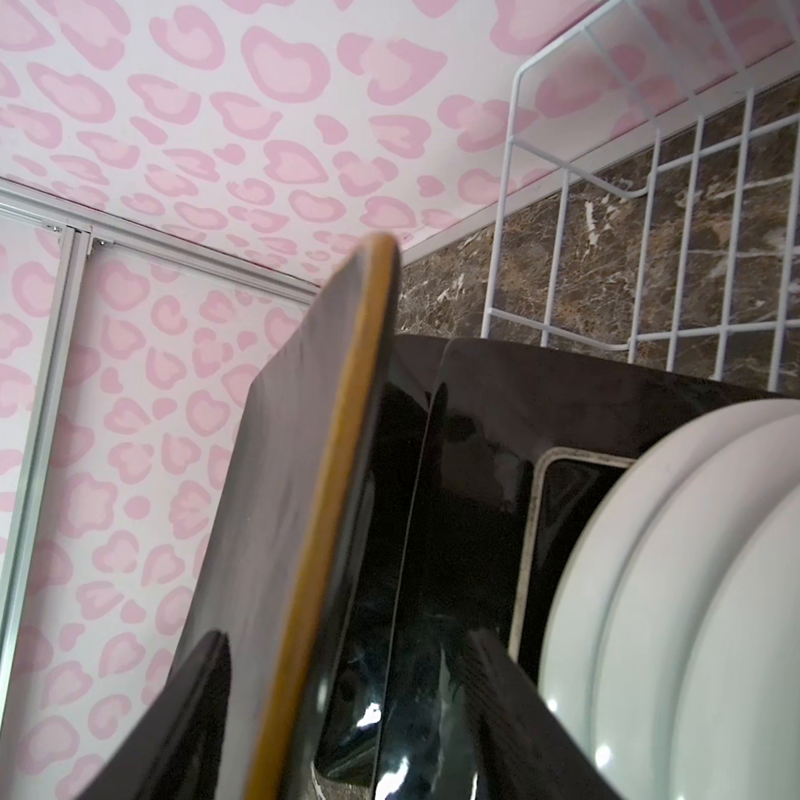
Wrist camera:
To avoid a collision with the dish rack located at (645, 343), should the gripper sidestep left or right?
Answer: left
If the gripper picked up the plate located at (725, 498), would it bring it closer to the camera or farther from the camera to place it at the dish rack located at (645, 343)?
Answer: farther
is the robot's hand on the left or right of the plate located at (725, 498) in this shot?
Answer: left
